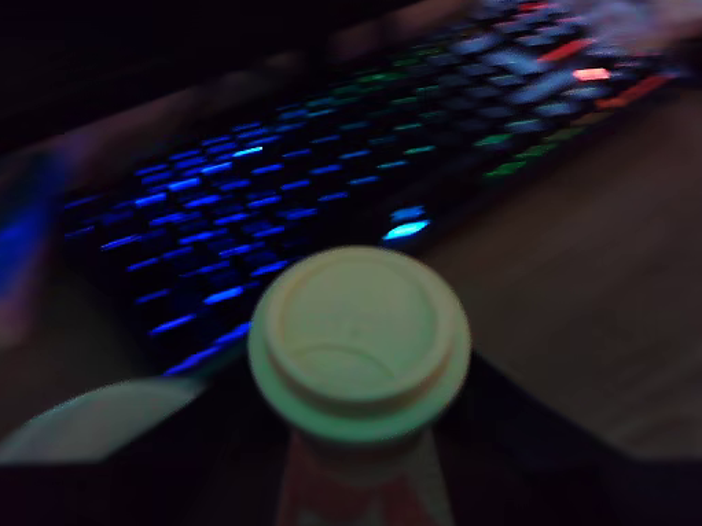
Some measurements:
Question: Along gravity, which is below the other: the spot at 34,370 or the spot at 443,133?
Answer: The spot at 34,370 is lower.

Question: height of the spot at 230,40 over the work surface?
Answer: It's 4.7 inches up.

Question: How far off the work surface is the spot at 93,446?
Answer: It's 2.5 inches up.

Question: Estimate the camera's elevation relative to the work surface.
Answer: The camera is at 9.1 inches.

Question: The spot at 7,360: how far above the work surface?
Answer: Its height is 0.0 inches.

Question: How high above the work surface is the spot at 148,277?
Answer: It's 1.4 inches up.

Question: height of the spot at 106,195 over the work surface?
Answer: Its height is 1.6 inches.

